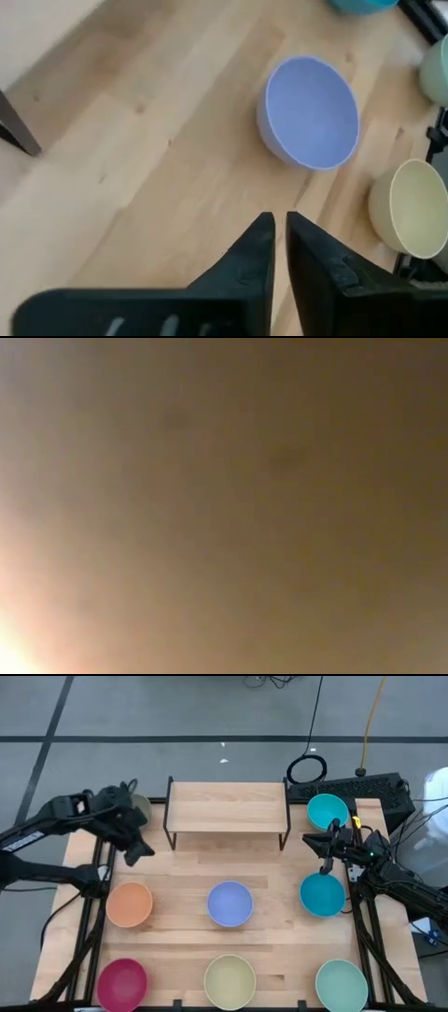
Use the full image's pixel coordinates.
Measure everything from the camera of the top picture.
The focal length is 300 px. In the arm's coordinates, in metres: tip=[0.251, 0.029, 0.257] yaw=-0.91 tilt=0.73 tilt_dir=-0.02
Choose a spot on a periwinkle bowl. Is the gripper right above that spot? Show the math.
Periwinkle bowl: at (310, 111)
Where the gripper would land: (147, 229)
Error right in the picture ≈ 0.211 m
Error up in the picture ≈ 0.168 m
Picture right, in the arm's axes = (cos(yaw), sin(yaw)) = (cos(-0.91), sin(-0.91)) = (0.614, -0.790)
Picture up, in the arm's axes = (-sin(yaw), cos(yaw)) = (0.790, 0.614)
Move = error right · picture right + error up · picture up = 0.211 · (0.614, -0.790) + 0.168 · (0.790, 0.614) = (0.262, -0.064) m
Target = tip + move = (0.251, 0.029) + (0.262, -0.064) = (0.513, -0.035) m
Length of the move = √(0.262² + (-0.064)²) = 0.270 m
Lined up (within 0.02 m)? 0.270 ≥ 0.02, so no
